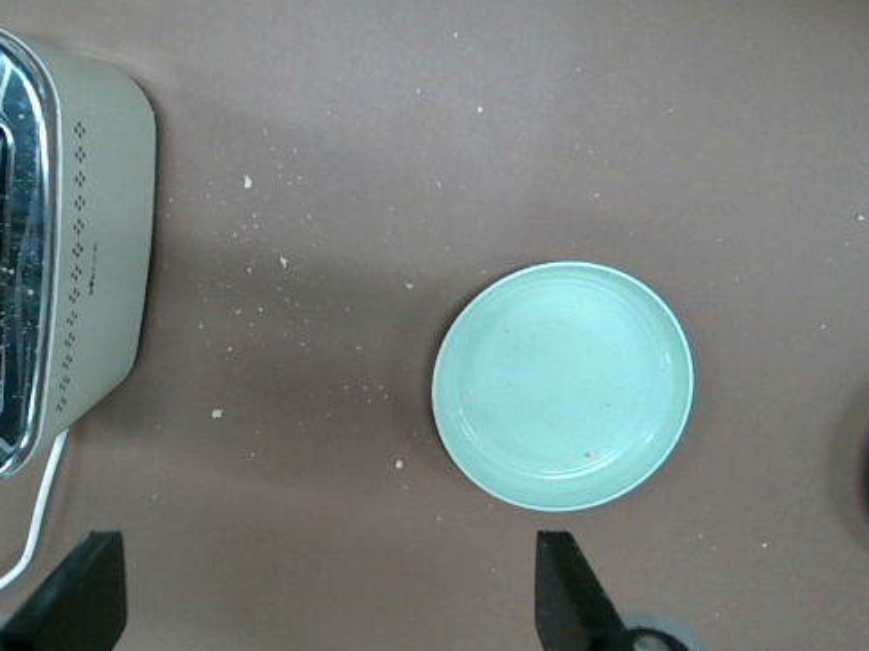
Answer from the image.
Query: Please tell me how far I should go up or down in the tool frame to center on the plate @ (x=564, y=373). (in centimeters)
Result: down 4.2
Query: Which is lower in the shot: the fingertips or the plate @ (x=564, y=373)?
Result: the fingertips
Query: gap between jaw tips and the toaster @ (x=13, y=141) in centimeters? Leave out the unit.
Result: 27.8
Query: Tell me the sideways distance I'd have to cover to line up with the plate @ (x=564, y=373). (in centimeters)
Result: right 15.7
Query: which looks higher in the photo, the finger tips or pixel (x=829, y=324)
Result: pixel (x=829, y=324)
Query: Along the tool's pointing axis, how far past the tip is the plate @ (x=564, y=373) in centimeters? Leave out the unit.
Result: 37.9
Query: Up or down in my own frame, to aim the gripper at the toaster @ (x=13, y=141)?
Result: up
